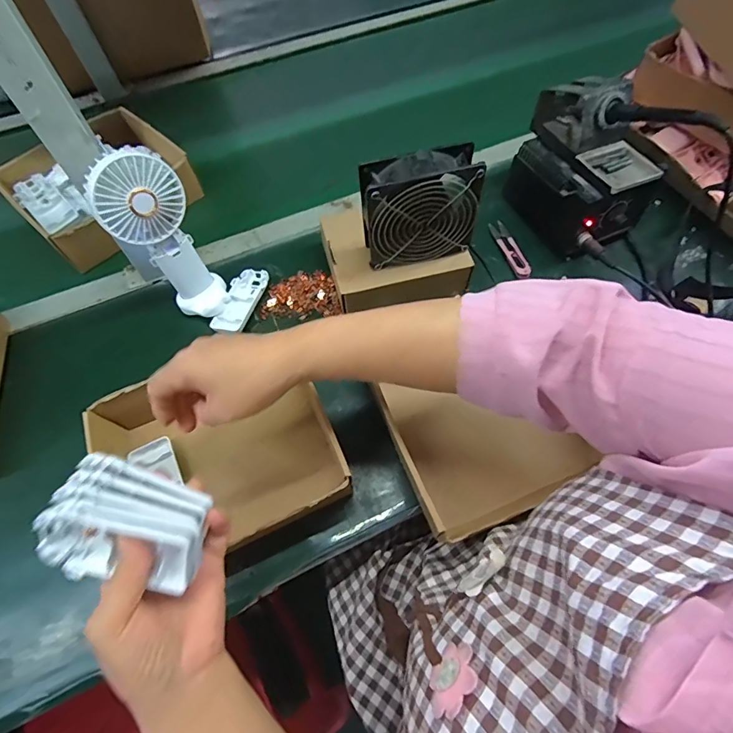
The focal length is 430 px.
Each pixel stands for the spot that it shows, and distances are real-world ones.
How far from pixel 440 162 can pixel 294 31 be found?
0.680 meters

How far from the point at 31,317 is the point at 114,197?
0.244 metres

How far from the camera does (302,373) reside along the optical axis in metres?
0.318

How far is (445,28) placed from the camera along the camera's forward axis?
884 millimetres

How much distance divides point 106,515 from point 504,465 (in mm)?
356

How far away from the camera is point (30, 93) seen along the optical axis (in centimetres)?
35.8

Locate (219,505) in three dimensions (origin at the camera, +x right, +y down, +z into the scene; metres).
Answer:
(-0.147, 0.138, 0.431)

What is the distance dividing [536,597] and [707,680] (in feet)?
0.382

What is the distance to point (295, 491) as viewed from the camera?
0.458 meters

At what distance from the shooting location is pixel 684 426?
0.766ft

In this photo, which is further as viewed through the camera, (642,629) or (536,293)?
(536,293)

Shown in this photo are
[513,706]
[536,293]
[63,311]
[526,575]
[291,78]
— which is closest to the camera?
[513,706]

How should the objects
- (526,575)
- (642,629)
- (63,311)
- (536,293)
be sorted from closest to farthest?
(642,629), (526,575), (536,293), (63,311)

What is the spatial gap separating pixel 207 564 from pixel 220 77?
804 mm

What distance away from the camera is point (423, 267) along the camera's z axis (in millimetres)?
508

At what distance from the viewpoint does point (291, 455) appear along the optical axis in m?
0.463

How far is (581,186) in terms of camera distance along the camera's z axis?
0.511 metres

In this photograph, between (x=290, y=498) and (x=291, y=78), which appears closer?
(x=290, y=498)

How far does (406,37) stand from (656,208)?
0.607 meters

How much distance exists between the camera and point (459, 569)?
0.401m

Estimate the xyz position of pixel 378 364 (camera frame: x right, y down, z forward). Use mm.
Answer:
(8, -2, 318)

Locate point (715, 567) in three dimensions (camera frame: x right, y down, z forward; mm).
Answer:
(151, 87, 186)

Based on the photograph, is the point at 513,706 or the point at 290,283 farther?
the point at 290,283
